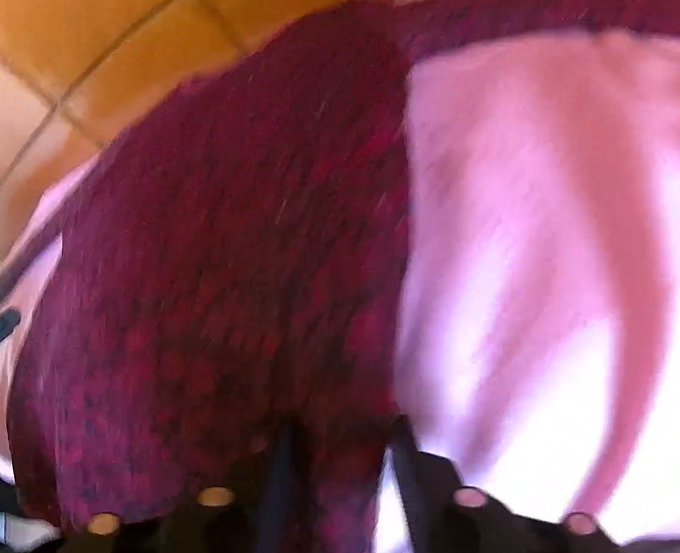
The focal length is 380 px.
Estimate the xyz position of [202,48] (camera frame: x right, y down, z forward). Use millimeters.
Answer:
(-228, -401, 527)

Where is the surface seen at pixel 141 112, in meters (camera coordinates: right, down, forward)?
(-0.389, -0.341, 0.623)

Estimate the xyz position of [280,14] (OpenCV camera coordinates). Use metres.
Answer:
(-0.090, -0.422, 0.485)

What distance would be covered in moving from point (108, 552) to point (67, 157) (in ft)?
3.061

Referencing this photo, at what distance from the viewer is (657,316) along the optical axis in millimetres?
111

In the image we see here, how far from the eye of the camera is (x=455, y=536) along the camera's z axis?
0.062 meters

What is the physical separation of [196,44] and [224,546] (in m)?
0.683

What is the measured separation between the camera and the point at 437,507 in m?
0.069

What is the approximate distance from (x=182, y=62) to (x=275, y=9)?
0.629 ft

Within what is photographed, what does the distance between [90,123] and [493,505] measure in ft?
2.879

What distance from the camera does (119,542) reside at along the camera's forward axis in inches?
2.14

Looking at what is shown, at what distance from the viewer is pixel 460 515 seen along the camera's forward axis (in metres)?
0.065

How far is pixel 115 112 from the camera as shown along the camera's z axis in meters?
0.610

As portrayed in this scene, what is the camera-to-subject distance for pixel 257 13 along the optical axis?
1.580 ft

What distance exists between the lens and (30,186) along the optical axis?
72.8 centimetres

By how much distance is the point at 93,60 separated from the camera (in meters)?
0.499
